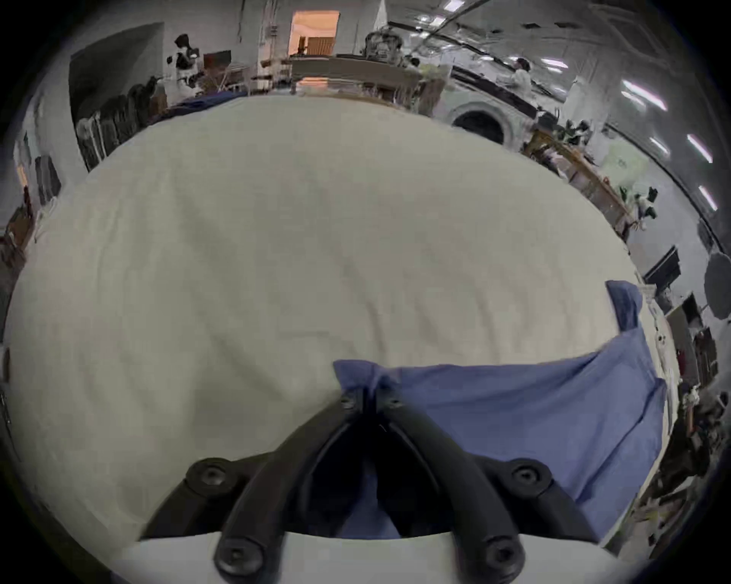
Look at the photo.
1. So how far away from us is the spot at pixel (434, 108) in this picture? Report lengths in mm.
In this image, the depth of the spot at pixel (434, 108) is roughly 863 millimetres.
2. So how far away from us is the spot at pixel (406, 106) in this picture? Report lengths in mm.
In this image, the depth of the spot at pixel (406, 106) is roughly 1076 millimetres.
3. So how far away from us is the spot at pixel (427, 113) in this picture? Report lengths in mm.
In this image, the depth of the spot at pixel (427, 113) is roughly 949 millimetres.
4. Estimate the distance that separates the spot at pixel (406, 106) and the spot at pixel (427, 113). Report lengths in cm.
The segment joining the spot at pixel (406, 106) and the spot at pixel (427, 113) has a length of 24.9 centimetres.
